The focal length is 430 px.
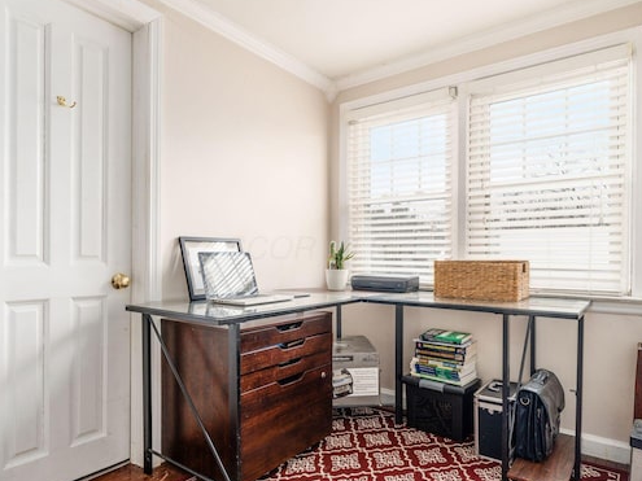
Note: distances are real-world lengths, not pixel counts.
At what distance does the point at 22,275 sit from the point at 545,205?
8.67ft

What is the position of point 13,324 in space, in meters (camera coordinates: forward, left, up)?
(1.74, 1.27, -0.35)

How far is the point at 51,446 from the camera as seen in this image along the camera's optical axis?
1.85m

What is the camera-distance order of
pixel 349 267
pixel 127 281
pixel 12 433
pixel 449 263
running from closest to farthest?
pixel 12 433 < pixel 127 281 < pixel 449 263 < pixel 349 267

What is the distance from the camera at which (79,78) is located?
1.98 m

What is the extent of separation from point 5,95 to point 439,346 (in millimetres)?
2445

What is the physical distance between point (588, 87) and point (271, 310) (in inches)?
81.3

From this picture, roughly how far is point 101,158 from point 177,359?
1036 millimetres

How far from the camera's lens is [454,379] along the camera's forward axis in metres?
2.46

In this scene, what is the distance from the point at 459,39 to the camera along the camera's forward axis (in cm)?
272

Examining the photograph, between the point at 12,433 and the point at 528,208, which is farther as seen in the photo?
the point at 528,208

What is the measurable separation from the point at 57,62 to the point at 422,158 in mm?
2162

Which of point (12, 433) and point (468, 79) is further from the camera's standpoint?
point (468, 79)

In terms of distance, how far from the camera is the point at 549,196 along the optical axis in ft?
8.13

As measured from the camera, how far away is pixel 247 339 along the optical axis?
1811 millimetres

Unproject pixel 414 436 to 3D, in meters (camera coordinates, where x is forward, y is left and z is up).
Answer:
(2.49, -0.53, -1.13)

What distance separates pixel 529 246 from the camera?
8.34 ft

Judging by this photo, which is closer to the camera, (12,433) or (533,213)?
(12,433)

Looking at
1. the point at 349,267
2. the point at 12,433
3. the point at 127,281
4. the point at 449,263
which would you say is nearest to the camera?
the point at 12,433

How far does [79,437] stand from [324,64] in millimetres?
2683

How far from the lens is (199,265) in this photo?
2.26m

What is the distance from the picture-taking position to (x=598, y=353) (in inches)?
91.0

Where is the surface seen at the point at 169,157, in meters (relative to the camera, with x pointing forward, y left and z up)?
(2.20, 0.78, 0.43)
